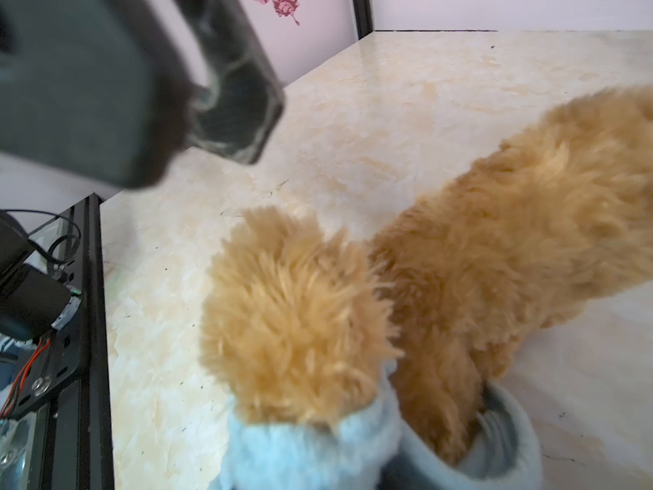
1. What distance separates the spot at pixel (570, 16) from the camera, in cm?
42.1
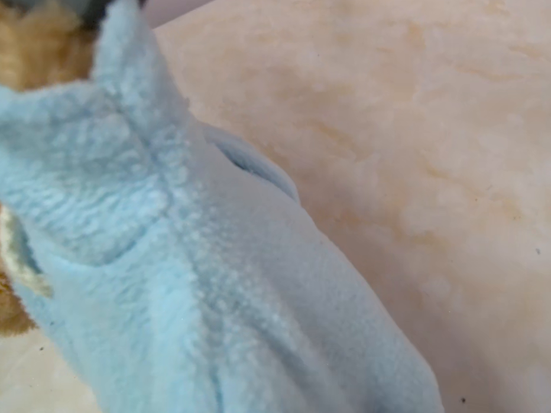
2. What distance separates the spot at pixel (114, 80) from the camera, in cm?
6.6
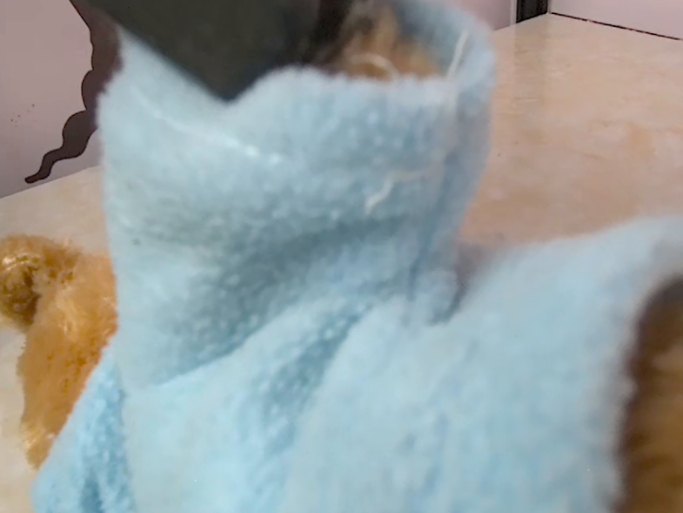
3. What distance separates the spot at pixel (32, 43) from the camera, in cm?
59.7
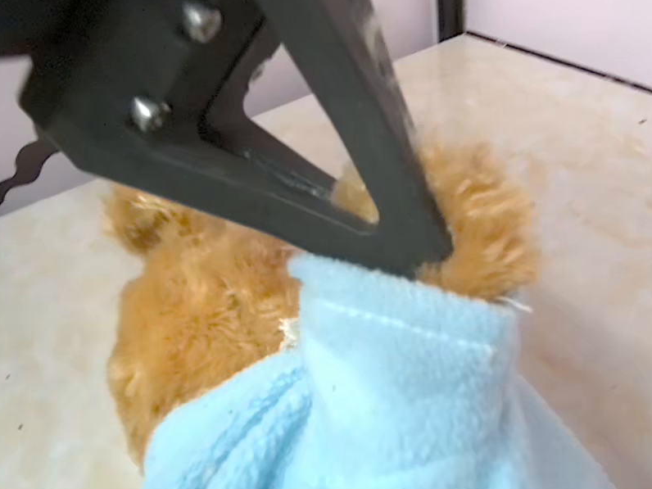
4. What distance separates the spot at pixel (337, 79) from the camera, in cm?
9.9
